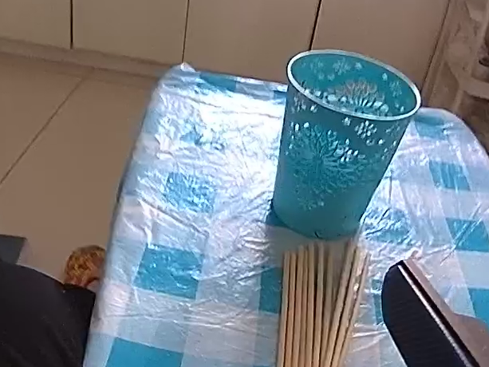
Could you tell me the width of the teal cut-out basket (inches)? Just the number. 4.2
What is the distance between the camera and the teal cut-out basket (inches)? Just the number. 17.1
